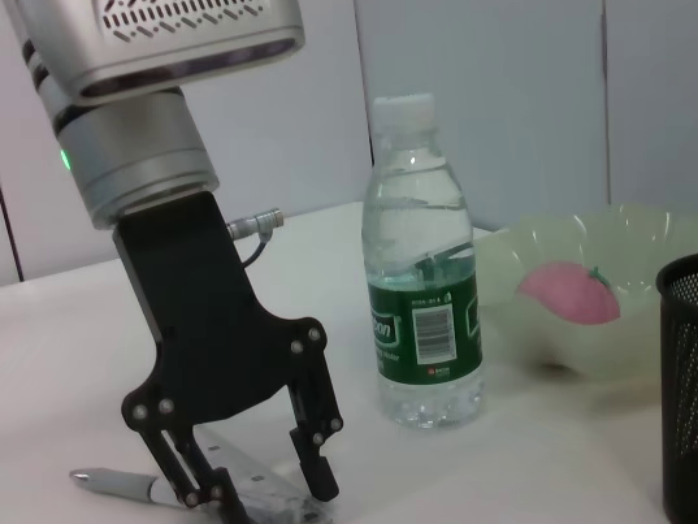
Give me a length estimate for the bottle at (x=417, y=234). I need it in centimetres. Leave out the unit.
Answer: 17.9
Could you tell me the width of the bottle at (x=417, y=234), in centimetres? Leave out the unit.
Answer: 5.7
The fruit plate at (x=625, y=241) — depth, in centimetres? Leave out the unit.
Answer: 58.6
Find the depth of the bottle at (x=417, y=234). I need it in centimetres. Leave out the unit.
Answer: 39.9
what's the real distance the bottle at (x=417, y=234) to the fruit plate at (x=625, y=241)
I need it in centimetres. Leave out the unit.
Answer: 24.1
